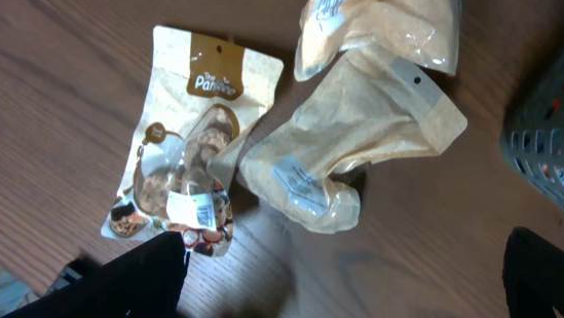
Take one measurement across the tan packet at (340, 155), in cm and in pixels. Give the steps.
True span ≈ 20.4 cm
Opposite edges: (285, 213), (422, 72)
Span in pixels = √((422 − 285)² + (213 − 72)²) = 197 px
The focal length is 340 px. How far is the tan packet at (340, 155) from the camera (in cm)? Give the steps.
Distance = focal length × true span ÷ span in pixels = 340 × 20.4 ÷ 197 = 35.2 cm
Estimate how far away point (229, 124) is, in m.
0.336
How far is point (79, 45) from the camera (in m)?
0.366
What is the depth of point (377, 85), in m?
0.355
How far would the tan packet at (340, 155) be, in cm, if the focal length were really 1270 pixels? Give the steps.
Distance = focal length × true span ÷ span in pixels = 1270 × 20.4 ÷ 197 = 131.5 cm
